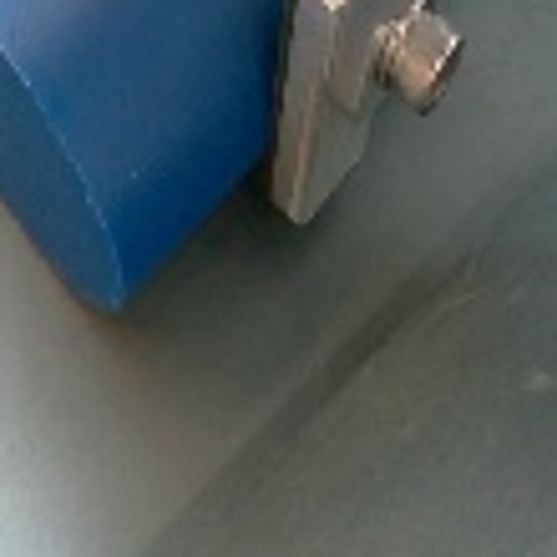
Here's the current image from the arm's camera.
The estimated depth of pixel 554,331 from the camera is 118 millimeters.
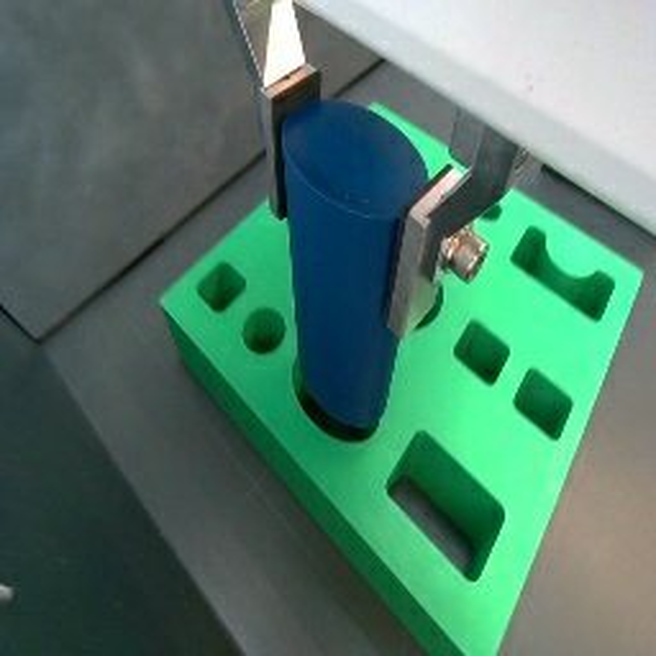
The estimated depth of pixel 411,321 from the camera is 137 millimeters.
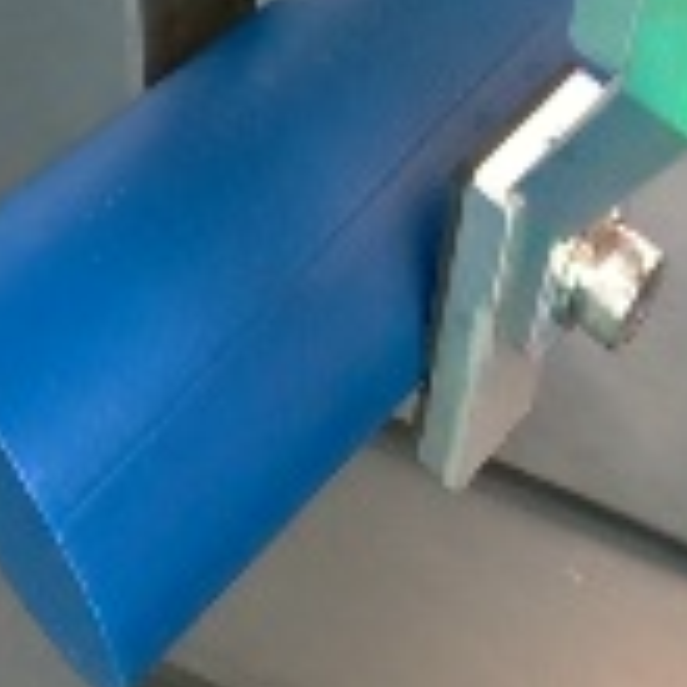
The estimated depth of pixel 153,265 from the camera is 120 millimeters.
